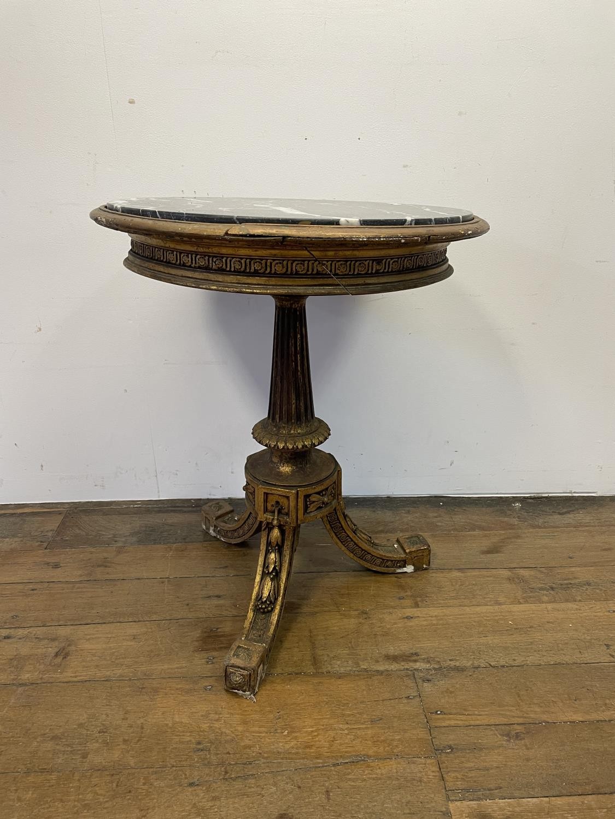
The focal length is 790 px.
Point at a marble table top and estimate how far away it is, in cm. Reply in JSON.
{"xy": [288, 211], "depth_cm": 114.4}
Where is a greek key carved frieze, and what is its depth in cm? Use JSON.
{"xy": [286, 263], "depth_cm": 110.1}
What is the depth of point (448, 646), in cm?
146.8
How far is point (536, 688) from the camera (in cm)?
137.4
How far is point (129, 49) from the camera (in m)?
1.586
